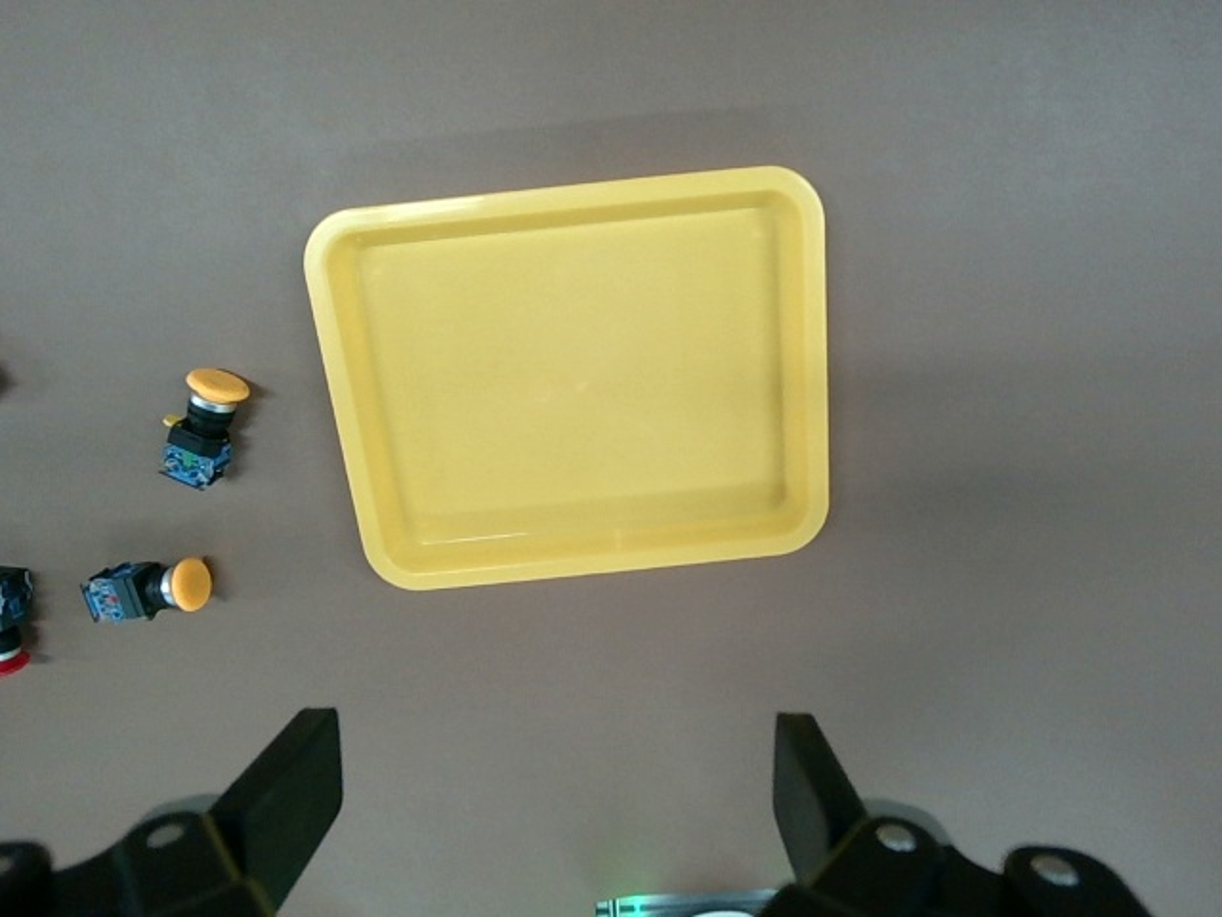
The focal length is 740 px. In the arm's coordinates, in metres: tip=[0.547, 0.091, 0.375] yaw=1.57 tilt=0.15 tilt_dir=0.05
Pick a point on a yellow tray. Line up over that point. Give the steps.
Yellow tray: at (579, 373)
Spot straight below the gripper: (590, 407)
Gap right in the image ≈ -0.007 m
Gap up in the image ≈ 0.025 m
Image right, in the arm's axes = (cos(yaw), sin(yaw)) = (cos(1.57), sin(1.57)) = (0.001, 1.000)
Image up, in the arm's axes = (-sin(yaw), cos(yaw)) = (-1.000, 0.001)
Move = gap right * image right + gap up * image up = -0.007 * (0.001, 1.000) + 0.025 * (-1.000, 0.001) = (-0.025, -0.007) m
New position = tip + move = (0.547, 0.091) + (-0.025, -0.007) = (0.522, 0.084) m
Distance to move = sqrt((-0.025)^2 + (-0.007)^2) = 0.026 m
Lined up before the move (within 0.02 m)? 0.026 >= 0.02, so no
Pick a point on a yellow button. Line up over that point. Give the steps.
Yellow button: at (218, 386)
Spot straight below the gripper: (590, 407)
Gap right in the image ≈ -0.250 m
Gap up in the image ≈ 0.023 m
Image right, in the arm's axes = (cos(yaw), sin(yaw)) = (cos(1.57), sin(1.57)) = (0.001, 1.000)
Image up, in the arm's axes = (-sin(yaw), cos(yaw)) = (-1.000, 0.001)
Move = gap right * image right + gap up * image up = -0.250 * (0.001, 1.000) + 0.023 * (-1.000, 0.001) = (-0.023, -0.250) m
New position = tip + move = (0.547, 0.091) + (-0.023, -0.250) = (0.524, -0.159) m
Distance to move = sqrt((-0.023)^2 + (-0.250)^2) = 0.251 m
Lined up before the move (within 0.02 m)? 0.251 >= 0.02, so no
